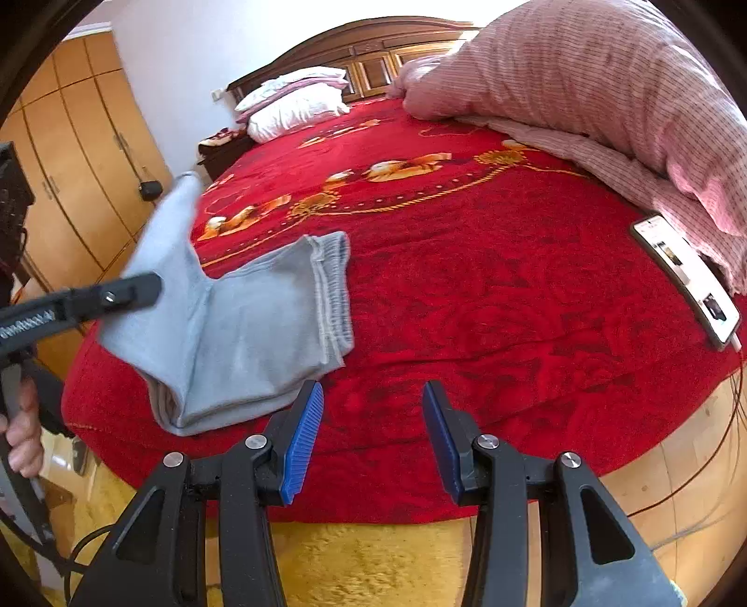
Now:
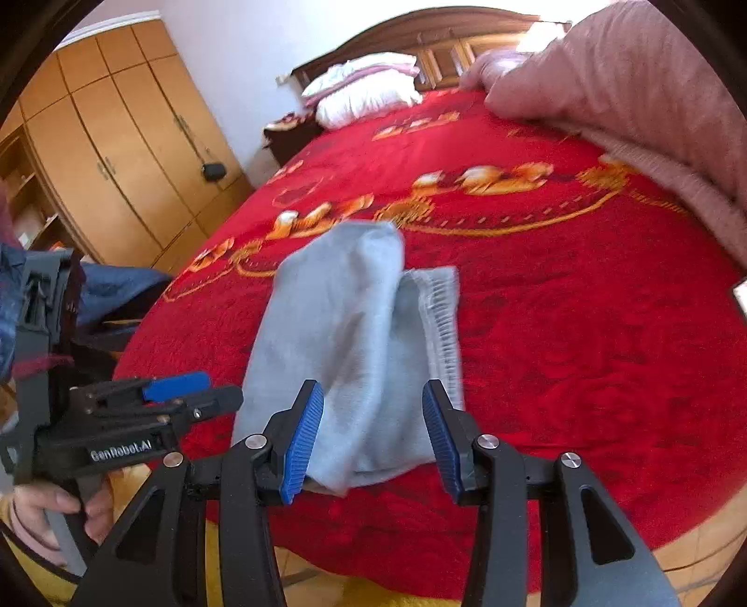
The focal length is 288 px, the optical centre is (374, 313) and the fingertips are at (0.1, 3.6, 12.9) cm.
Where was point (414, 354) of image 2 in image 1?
[305, 296]
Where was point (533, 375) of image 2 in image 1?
[415, 305]
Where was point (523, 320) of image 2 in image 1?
[405, 266]
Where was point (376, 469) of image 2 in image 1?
[278, 392]
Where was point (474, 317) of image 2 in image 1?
[362, 270]
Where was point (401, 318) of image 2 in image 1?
[297, 272]
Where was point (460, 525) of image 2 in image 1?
[360, 440]
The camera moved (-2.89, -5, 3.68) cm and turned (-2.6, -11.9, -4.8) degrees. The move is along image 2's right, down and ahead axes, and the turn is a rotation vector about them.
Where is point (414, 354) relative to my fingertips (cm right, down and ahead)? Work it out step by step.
Match in image 1: (305, 296)
Lens distortion: small
With the camera's turn undone = (305, 296) rotated by (2.6, 11.9, 4.8) degrees = (368, 280)
Shift in y = 280 - 354 = -74 px
Pixels from centre = 280 - 313 = -33 px
Depth = (focal length * move down - pixels from centre * move ahead) / shift = (288 * (-5) - (-33) * 3.68) / (-74) = (-1440 - (-121.44)) / (-74) = -1318.56 / (-74) = 17.8 cm
Right of the camera = (x - centre x) * depth / focal length = (414 - 374) * 17.8 / 288 = 2.5 cm
Down from the camera = (y - centre y) * depth / focal length = (354 - 313) * 17.8 / 288 = 2.5 cm
From the fingertips = (right, down, depth) - fingertips = (2.5, 2.5, 17.8) - (0.1, 3.6, 12.9) = (2.4, -1.1, 4.9) cm
Between the fingers? no
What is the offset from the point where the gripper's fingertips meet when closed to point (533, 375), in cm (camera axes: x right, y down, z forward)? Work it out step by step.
Match in image 1: (415, 305)
Lens distortion: too large to triangulate
Depth ≈ 16.1 cm
Right of the camera ≈ 10.2 cm
Down from the camera ≈ 4.0 cm
From the fingertips = (right, down, depth) - fingertips = (10.2, 4.0, 16.1) - (0.1, 3.6, 12.9) = (10.1, 0.4, 3.2) cm
Between the fingers? no
